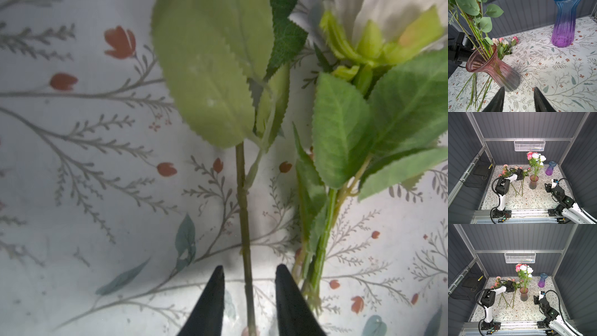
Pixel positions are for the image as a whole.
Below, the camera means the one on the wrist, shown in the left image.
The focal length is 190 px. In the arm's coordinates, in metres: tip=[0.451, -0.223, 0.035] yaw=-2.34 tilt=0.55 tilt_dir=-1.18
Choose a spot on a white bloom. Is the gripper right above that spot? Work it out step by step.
White bloom: at (402, 17)
Going straight down, the gripper lands at: (240, 260)
Error right in the image ≈ 0.058 m
Error up in the image ≈ 0.109 m
Image right, in the arm's axes = (cos(yaw), sin(yaw)) = (cos(-2.34), sin(-2.34)) = (-0.696, -0.718)
Image up, in the arm's axes = (-sin(yaw), cos(yaw)) = (0.718, -0.696)
Move = error right × image right + error up × image up = 0.058 × (-0.696, -0.718) + 0.109 × (0.718, -0.696) = (0.038, -0.118) m
New position = tip + move = (0.451, -0.223) + (0.038, -0.118) = (0.489, -0.341) m
Length of the move = √(0.038² + (-0.118)²) = 0.124 m
Lined up (within 0.02 m)? 0.124 ≥ 0.02, so no
